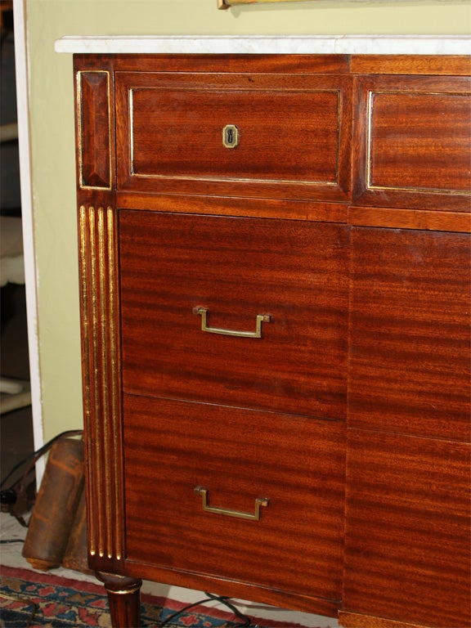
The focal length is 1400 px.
Check whether the width of the tapered wooden leg is under 10 cm. (yes/no)

Yes.

Compute the norm of the vector from the top drawer at 234,134 to the tapered wooden leg at 123,599. Use cm. Digits only.

79

How far away does the brass drawer pull at 232,331 sit from the point where this was shot in cm? Digits only.

206

The top drawer at 234,134 or the brass drawer pull at 232,331 bigger?

top drawer

